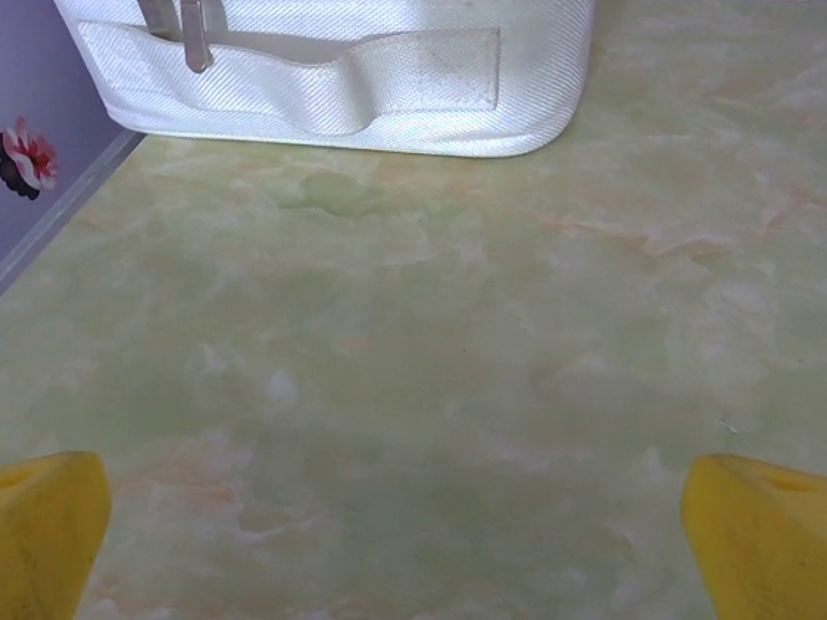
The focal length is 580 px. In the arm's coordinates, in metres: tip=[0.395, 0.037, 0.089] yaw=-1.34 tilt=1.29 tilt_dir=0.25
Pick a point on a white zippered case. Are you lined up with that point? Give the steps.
White zippered case: at (312, 46)
Going straight down, the gripper lands at: (416, 583)
Offset right in the picture ≈ -0.034 m
Offset up in the picture ≈ 0.178 m
Picture right, in the arm's axes = (cos(yaw), sin(yaw)) = (cos(-1.34), sin(-1.34)) = (0.229, -0.973)
Picture up, in the arm's axes = (-sin(yaw), cos(yaw)) = (0.973, 0.229)
Move = offset right × picture right + offset up × picture up = -0.034 × (0.229, -0.973) + 0.178 × (0.973, 0.229) = (0.165, 0.074) m
New position = tip + move = (0.395, 0.037) + (0.165, 0.074) = (0.560, 0.111) m
Length of the move = √(0.165² + 0.074²) = 0.181 m
Lined up (within 0.02 m)? 0.181 ≥ 0.02, so no
